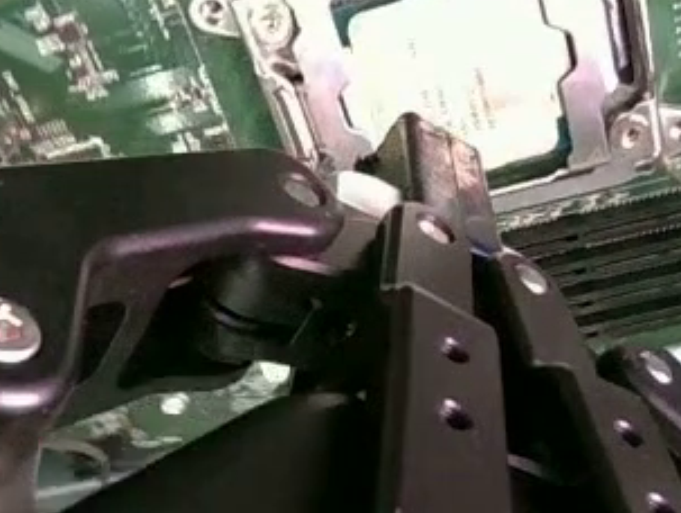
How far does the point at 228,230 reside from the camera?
0.103 m

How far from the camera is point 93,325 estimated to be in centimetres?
9.6

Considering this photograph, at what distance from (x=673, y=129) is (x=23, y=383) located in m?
0.172

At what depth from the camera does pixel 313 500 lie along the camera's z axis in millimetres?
79

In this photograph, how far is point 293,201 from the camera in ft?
0.369

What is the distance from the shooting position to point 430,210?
0.127 meters

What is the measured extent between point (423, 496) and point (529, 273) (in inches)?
2.49

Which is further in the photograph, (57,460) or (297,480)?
(57,460)

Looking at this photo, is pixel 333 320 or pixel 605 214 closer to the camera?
pixel 333 320

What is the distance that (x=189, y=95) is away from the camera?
0.205m

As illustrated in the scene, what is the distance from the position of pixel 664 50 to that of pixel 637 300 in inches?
2.60

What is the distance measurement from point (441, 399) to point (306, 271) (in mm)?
31

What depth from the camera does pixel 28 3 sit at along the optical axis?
0.640 feet

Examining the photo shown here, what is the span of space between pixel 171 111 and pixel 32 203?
121 millimetres

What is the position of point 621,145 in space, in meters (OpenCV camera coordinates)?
(0.063, -0.025, 0.199)

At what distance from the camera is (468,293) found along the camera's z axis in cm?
11.3

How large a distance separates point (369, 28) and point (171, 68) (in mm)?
47

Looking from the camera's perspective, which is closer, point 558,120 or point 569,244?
point 558,120

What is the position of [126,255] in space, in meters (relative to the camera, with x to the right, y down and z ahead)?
(-0.022, 0.000, 0.092)

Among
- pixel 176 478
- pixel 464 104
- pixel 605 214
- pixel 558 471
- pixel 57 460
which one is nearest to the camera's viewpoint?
pixel 176 478

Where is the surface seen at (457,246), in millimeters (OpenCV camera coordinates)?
(16, -1, 123)

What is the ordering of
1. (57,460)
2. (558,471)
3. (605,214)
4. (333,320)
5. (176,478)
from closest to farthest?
(176,478) < (558,471) < (333,320) < (605,214) < (57,460)

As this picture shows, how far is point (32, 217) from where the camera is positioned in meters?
0.088
